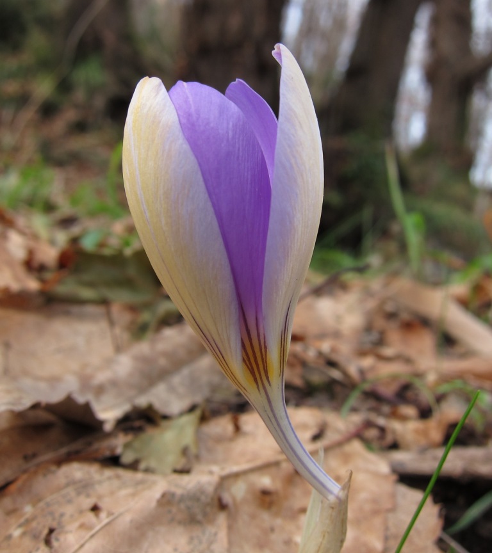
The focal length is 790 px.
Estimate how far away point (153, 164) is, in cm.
8.4
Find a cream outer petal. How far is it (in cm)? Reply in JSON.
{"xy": [291, 203], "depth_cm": 8.4}
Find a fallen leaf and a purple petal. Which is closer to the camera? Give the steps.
Fallen leaf: at (165, 446), depth ≈ 12.4 cm
Purple petal: at (230, 184), depth ≈ 8.5 cm
Compare the depths: 8.5 < 12.4
Answer: purple petal
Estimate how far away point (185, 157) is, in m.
0.083
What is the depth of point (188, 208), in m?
0.084
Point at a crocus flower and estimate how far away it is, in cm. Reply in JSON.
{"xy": [232, 223], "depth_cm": 8.5}
